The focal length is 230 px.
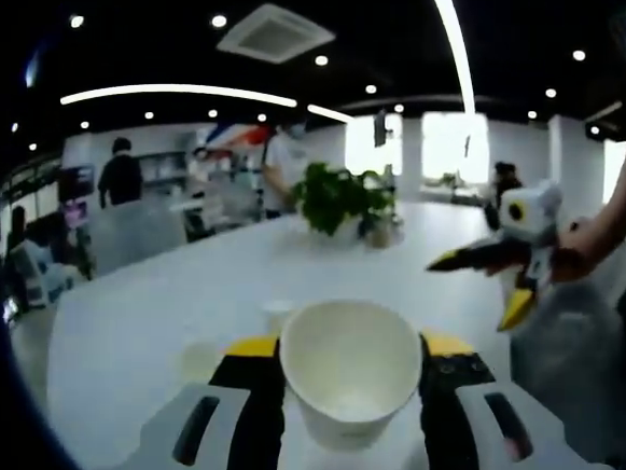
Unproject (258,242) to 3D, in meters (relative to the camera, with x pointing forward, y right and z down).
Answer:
(0.959, -0.234, 0.029)

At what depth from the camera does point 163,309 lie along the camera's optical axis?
1.515ft

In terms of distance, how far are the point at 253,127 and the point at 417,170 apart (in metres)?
4.293

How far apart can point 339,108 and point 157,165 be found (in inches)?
174.44

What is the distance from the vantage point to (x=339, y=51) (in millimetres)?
2647

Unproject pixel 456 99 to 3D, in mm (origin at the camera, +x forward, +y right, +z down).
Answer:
(3410, 2798, -2815)

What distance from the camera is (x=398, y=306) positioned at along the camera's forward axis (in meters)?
0.445

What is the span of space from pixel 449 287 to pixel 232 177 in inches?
194.28

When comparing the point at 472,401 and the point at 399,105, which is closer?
the point at 472,401

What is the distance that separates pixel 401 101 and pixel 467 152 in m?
2.576

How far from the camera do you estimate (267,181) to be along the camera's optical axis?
150.4cm

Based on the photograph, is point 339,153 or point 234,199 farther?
point 339,153

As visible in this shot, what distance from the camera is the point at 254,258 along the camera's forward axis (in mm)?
782

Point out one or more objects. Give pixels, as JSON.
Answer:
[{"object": "upright paper cup", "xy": [350, 370]}]

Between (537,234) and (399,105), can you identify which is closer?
(537,234)

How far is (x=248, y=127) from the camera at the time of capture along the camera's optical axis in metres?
5.358

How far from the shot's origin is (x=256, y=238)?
1015mm

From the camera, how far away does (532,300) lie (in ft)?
0.496
